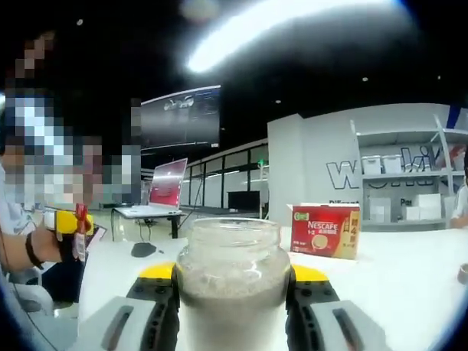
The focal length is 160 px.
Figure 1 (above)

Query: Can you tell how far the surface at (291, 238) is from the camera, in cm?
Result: 52.2 cm
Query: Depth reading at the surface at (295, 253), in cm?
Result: 48.6 cm
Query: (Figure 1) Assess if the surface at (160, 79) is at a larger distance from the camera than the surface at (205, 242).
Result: yes
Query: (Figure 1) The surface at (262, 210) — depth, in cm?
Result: 275.9 cm
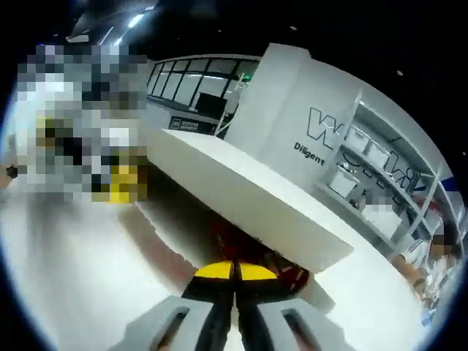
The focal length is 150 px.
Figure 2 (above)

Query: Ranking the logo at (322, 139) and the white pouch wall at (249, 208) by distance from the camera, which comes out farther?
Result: the logo
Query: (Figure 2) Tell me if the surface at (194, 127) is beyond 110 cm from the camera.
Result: yes
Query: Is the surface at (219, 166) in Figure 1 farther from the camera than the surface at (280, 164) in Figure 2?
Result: yes
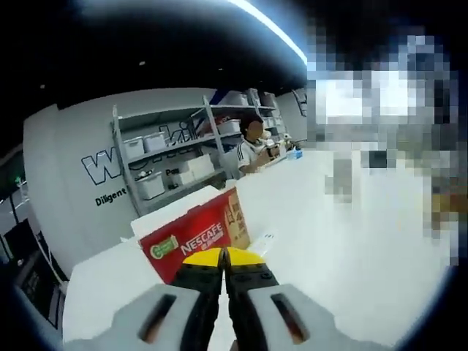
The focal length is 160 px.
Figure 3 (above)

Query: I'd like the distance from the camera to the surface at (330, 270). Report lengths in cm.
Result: 20.4 cm
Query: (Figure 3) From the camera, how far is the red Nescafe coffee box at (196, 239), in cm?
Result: 27.7 cm
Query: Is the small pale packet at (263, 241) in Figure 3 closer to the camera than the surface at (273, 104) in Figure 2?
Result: yes
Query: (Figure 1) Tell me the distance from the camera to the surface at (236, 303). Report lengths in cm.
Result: 6.1 cm
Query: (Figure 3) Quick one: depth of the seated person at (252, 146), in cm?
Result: 165.7 cm
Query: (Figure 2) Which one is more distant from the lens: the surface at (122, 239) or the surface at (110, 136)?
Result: the surface at (122, 239)
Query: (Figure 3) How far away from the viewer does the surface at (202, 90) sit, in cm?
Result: 317.2 cm
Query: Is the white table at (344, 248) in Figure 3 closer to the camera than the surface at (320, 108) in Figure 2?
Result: yes
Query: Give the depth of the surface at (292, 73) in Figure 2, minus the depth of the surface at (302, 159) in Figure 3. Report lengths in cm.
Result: 54.9 cm
